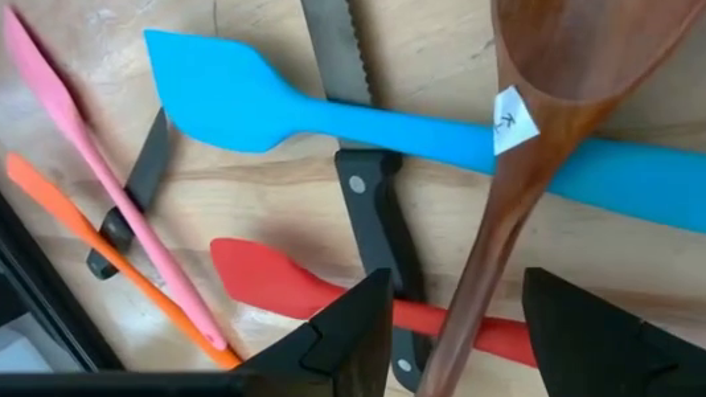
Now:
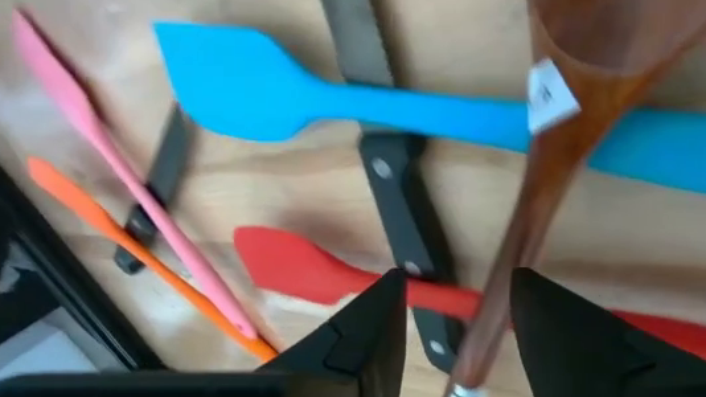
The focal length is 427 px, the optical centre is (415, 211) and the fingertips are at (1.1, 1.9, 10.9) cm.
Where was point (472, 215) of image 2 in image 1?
[443, 234]
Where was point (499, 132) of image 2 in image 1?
[467, 154]
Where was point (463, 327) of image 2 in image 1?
[429, 344]
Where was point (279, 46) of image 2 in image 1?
[265, 62]
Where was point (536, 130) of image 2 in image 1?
[500, 152]
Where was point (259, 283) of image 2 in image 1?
[233, 295]
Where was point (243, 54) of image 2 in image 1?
[229, 67]
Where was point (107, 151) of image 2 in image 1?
[88, 152]
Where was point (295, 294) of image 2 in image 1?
[268, 307]
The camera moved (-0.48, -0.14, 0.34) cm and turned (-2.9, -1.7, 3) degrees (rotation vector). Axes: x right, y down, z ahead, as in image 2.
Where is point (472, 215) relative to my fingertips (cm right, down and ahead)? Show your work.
Match in image 1: (443, 234)
Lens distortion: small
Without the rotation = (443, 234) rotated by (2.9, 1.7, -3) degrees = (456, 211)
Disparity in x = 456 - 472 = -16 px
Pixels from centre = 456 - 415 = 41 px
Depth = (focal length * move right - pixels from centre * move ahead) / disparity = (427 * (-0.48) - 41 * 0.34) / (-16) = (-204.96 - 13.94) / (-16) = -218.9 / (-16) = 13.7 cm
Right of the camera = (x - centre x) * depth / focal length = (472 - 415) * 13.7 / 427 = 1.8 cm
Down from the camera = (y - centre y) * depth / focal length = (215 - 211) * 13.7 / 427 = 0.1 cm
From the fingertips = (right, down, depth) - fingertips = (1.8, 0.1, 13.7) - (1.1, 1.9, 10.9) = (0.7, -1.8, 2.8) cm
Between the fingers? no
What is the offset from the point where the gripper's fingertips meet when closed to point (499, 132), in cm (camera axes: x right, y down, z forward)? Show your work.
Match in image 1: (467, 154)
Lens distortion: small
Without the rotation = (467, 154) rotated by (2.9, 1.7, -3) degrees = (477, 129)
Disparity in x = 477 - 499 = -22 px
Pixels from centre = 477 - 415 = 62 px
Depth = (focal length * move right - pixels from centre * move ahead) / disparity = (427 * (-0.48) - 62 * 0.34) / (-22) = (-204.96 - 21.08) / (-22) = -226.04 / (-22) = 10.3 cm
Right of the camera = (x - centre x) * depth / focal length = (499 - 415) * 10.3 / 427 = 2.0 cm
Down from the camera = (y - centre y) * depth / focal length = (132 - 211) * 10.3 / 427 = -1.9 cm
From the fingertips = (right, down, depth) - fingertips = (2.0, -1.9, 10.3) - (1.1, 1.9, 10.9) = (0.9, -3.8, -0.6) cm
Between the fingers? no
